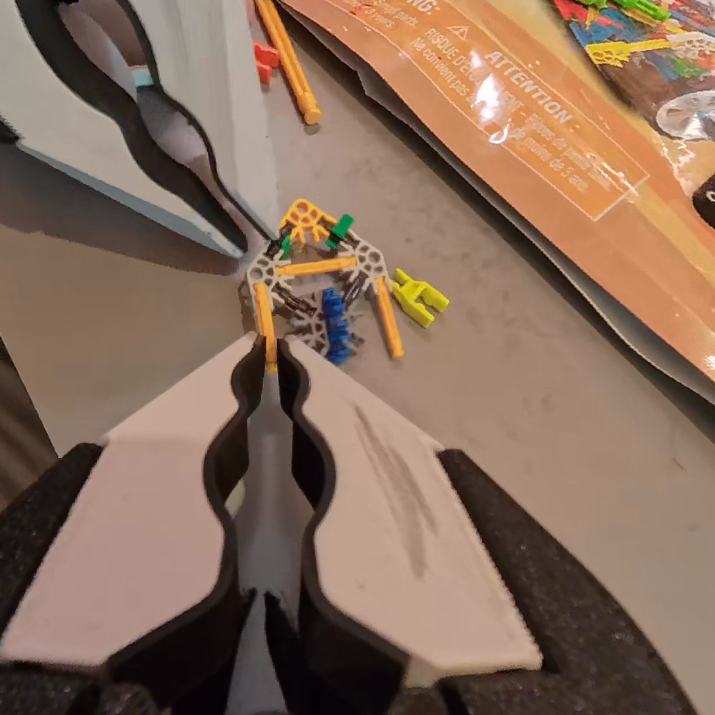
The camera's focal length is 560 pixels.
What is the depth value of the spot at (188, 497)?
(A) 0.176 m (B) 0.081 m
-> (B) 0.081 m
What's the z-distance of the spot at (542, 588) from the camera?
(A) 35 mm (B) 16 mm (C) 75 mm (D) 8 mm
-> (C) 75 mm
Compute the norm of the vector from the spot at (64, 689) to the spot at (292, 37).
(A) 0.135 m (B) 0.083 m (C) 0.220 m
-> (C) 0.220 m
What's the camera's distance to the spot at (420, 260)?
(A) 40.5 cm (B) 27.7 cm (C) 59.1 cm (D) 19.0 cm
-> (D) 19.0 cm
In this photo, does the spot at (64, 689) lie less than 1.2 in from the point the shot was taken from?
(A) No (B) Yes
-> (A) No
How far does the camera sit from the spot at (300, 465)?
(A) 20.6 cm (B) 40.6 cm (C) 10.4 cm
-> (C) 10.4 cm
